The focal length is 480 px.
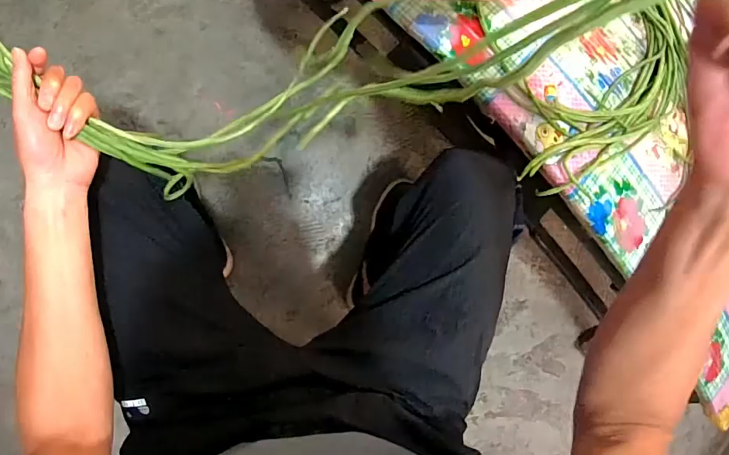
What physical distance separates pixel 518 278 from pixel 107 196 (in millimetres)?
865

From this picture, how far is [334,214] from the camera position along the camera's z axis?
3.259 feet

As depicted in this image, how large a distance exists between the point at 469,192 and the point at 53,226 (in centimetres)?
42.1

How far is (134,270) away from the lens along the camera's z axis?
0.447 metres

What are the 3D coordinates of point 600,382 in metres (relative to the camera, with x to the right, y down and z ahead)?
(0.182, 0.119, 0.317)

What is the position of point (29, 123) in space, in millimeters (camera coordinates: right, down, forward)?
(-283, -85, 324)

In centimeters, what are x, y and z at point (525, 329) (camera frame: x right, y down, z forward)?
(37.0, 23.4, 103.4)

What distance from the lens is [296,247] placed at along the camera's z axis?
0.986 meters

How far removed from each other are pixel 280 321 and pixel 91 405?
651 mm

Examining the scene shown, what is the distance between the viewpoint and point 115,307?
0.433 m

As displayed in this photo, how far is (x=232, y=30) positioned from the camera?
94.8 cm

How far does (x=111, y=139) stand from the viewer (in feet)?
1.255

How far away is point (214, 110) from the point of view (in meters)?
0.930

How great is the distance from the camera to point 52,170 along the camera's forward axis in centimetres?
34.1

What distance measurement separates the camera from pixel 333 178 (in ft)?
3.270
